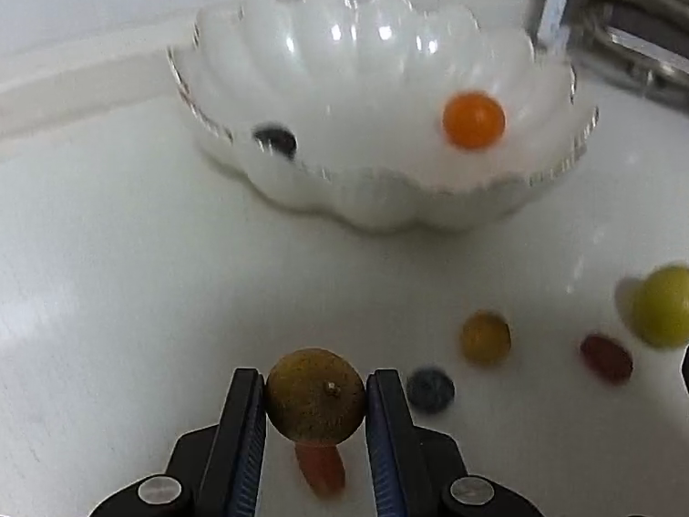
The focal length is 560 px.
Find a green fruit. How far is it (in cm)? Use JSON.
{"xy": [673, 305], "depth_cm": 25.8}
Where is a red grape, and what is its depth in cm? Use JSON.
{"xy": [606, 358], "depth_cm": 25.9}
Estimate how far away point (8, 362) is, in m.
0.248
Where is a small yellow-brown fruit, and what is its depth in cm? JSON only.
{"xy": [486, 337], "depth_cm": 25.7}
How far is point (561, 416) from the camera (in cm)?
24.6
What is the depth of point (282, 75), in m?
0.435
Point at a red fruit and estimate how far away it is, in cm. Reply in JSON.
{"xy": [322, 468], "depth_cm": 21.3}
